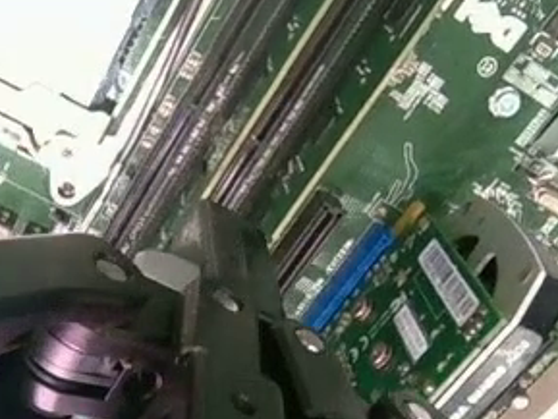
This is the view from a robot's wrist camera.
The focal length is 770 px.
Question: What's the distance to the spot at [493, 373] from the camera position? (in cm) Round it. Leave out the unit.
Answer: 17

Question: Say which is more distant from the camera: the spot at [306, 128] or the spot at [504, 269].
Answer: spot at [306, 128]

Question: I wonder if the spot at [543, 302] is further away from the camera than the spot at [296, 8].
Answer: no

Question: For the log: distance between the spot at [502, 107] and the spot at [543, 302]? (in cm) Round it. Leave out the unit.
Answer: 7

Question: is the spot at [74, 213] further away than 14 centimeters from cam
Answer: yes

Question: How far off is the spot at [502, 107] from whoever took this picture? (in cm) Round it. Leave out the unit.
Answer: 22

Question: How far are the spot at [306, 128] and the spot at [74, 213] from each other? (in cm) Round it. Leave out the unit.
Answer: 7

